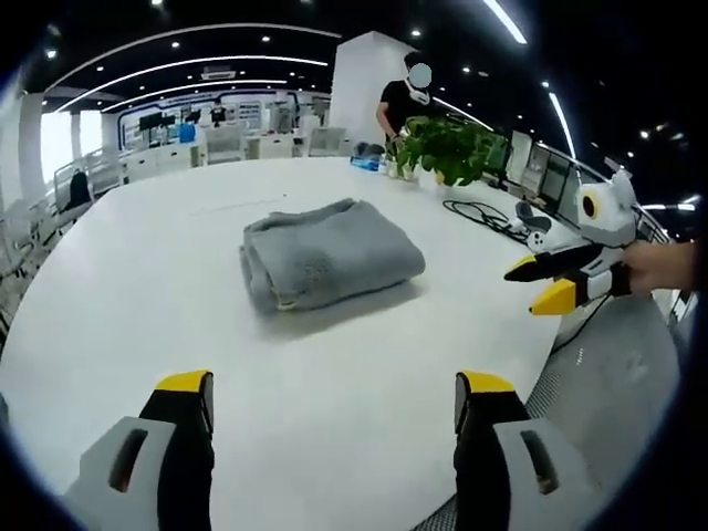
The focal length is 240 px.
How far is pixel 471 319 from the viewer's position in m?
0.261

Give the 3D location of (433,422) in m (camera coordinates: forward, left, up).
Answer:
(0.152, -0.072, -0.126)

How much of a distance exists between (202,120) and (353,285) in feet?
11.603

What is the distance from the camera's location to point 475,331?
244mm

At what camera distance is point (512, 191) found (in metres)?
2.490

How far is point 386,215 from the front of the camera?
0.503m

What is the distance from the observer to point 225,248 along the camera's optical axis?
320 mm

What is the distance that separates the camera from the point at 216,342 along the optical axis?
7.47 inches

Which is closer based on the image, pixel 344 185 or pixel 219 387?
pixel 219 387

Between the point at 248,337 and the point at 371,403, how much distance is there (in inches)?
4.94

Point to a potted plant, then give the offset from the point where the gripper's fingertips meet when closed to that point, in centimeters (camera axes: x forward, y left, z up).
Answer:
[448, 144], offset (49.2, -33.1, 44.4)

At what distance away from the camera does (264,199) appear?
50.0 centimetres

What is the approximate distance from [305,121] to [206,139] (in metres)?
1.478

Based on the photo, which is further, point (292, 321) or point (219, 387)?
point (292, 321)

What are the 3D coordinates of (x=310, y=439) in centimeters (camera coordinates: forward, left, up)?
(13.5, 2.5, -12.3)

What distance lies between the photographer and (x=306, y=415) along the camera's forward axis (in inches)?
5.96

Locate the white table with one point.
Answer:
(133, 288)

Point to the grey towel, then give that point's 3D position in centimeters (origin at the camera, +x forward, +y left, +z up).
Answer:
(328, 257), at (23.4, 1.7, 1.1)

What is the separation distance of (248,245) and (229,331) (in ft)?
0.367

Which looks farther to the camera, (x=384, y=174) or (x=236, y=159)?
(x=236, y=159)
